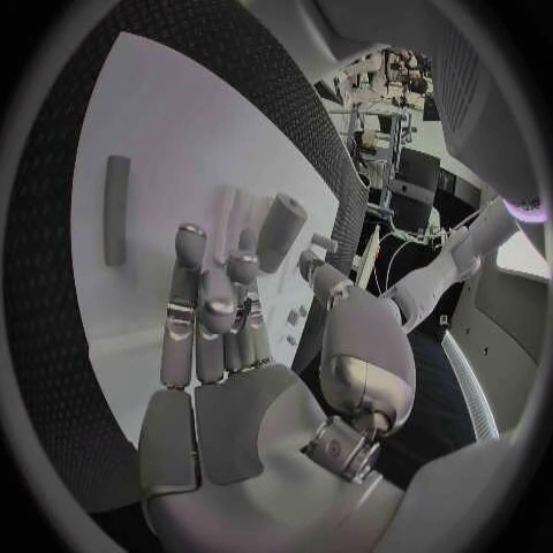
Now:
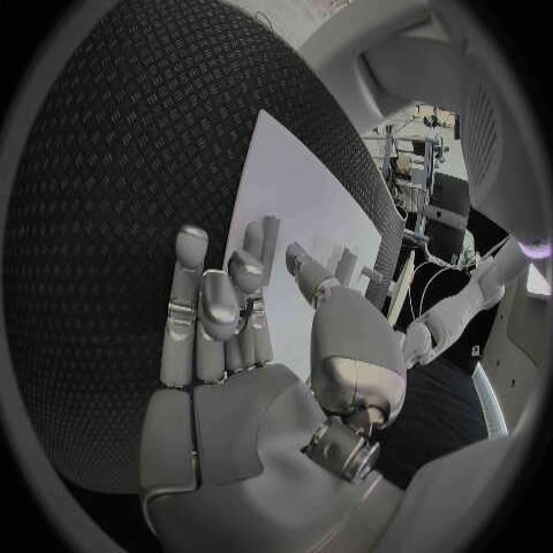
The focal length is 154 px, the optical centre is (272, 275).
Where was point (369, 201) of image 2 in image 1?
[319, 153]
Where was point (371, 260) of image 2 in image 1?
[327, 229]
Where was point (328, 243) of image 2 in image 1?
[251, 199]
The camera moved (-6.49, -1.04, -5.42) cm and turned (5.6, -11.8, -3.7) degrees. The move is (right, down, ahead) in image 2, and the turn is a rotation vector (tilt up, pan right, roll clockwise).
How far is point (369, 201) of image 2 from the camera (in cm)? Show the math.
Same point in image 1: (319, 153)
Lens distortion: too large to triangulate
Estimated depth ≈ 25.5 cm
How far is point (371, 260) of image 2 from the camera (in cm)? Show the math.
Same point in image 1: (327, 229)
Lens distortion: too large to triangulate
Estimated depth ≈ 33.1 cm
